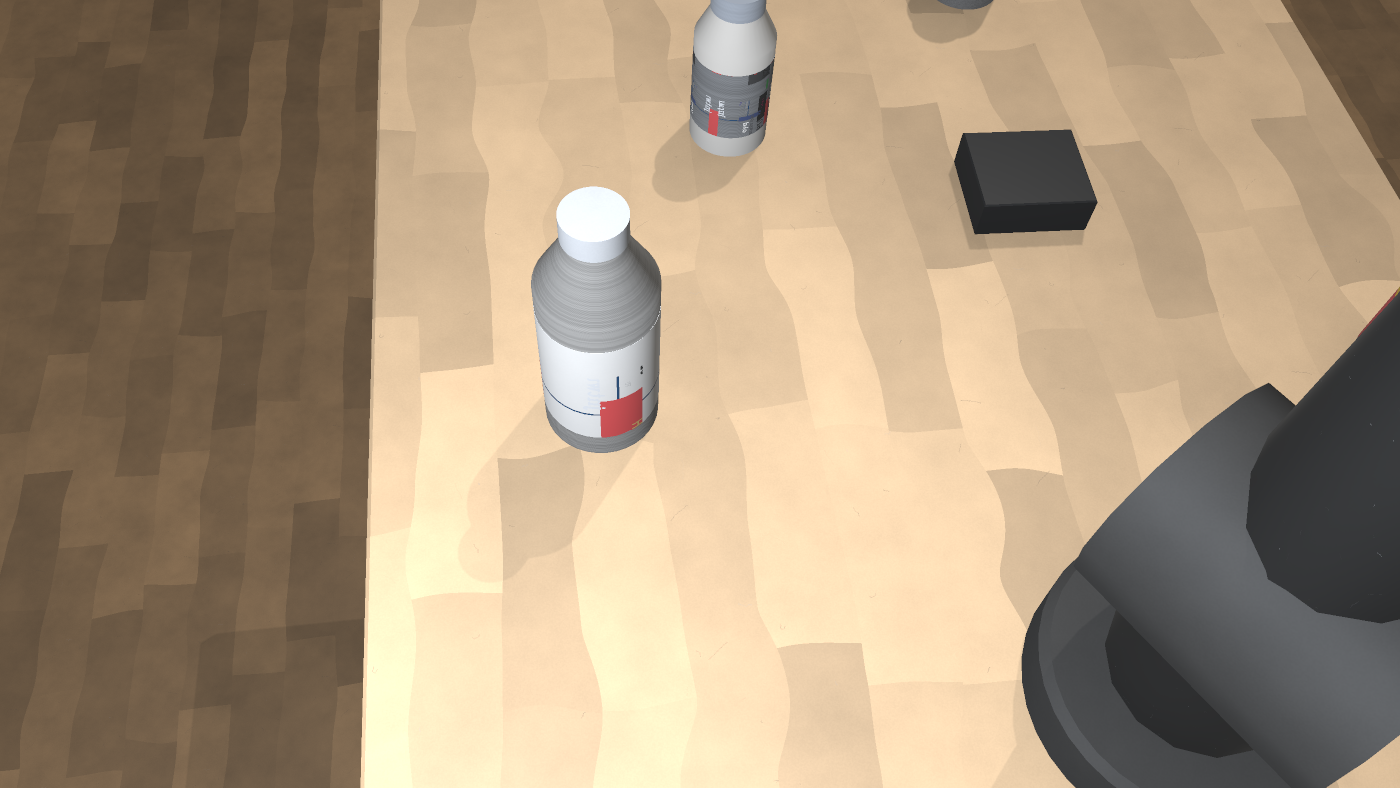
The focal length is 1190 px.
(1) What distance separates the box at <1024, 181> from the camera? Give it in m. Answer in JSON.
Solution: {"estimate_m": 0.670}
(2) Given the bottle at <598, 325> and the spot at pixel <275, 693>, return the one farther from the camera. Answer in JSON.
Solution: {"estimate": "spot at pixel <275, 693>"}
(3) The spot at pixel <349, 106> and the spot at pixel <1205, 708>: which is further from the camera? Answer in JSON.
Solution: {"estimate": "spot at pixel <349, 106>"}
